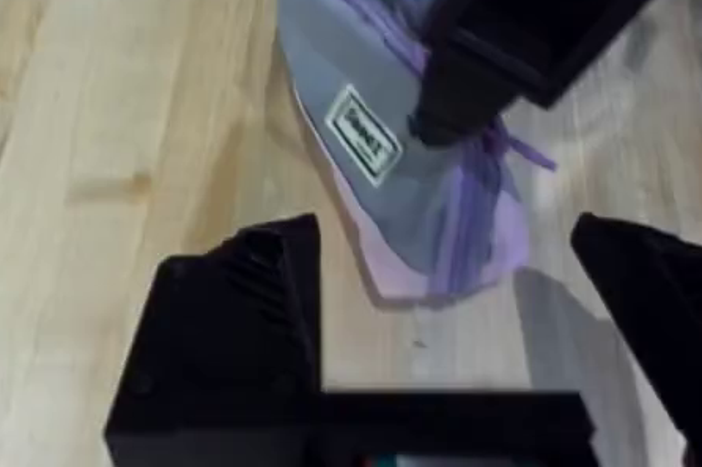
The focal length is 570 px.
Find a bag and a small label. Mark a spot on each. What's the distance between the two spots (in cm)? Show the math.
Bag: pixel (432, 202), depth ≈ 21.9 cm
Small label: pixel (364, 136), depth ≈ 22.8 cm
Difference in the image plane ≈ 3.6 cm
Depth difference = 22.8 − 21.9 = 0.9 cm
Straight-line distance = √(difference in the image plane² + depth difference²) = √(3.6² + 0.9²) = 3.7 cm
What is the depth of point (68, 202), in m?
0.308
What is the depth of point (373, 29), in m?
0.203
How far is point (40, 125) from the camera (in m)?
0.328
